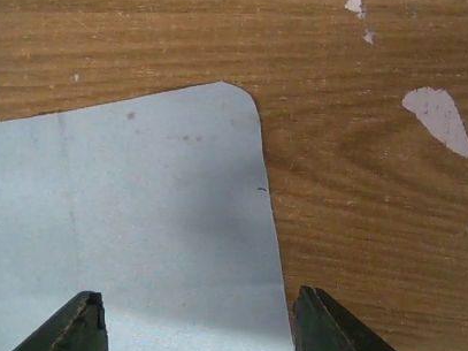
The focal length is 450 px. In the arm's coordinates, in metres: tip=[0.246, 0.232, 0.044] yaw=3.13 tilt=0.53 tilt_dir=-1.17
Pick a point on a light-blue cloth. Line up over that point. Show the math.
Light-blue cloth: at (131, 200)
Spot straight below the gripper: (228, 279)
Offset right in the image ~ -0.029 m
Offset up in the image ~ 0.022 m
Image right, in the arm's axes = (cos(yaw), sin(yaw)) = (cos(3.13), sin(3.13)) = (-1.000, 0.012)
Image up, in the arm's axes = (-sin(yaw), cos(yaw)) = (-0.012, -1.000)
Move = offset right * image right + offset up * image up = -0.029 * (-1.000, 0.012) + 0.022 * (-0.012, -1.000) = (0.029, -0.022) m
Goal = tip + move = (0.246, 0.232) + (0.029, -0.022) = (0.275, 0.210) m
Distance to move = sqrt(0.029**2 + (-0.022)**2) = 0.036 m
Lined up before the move (within 0.02 m)? 0.036 >= 0.02, so no
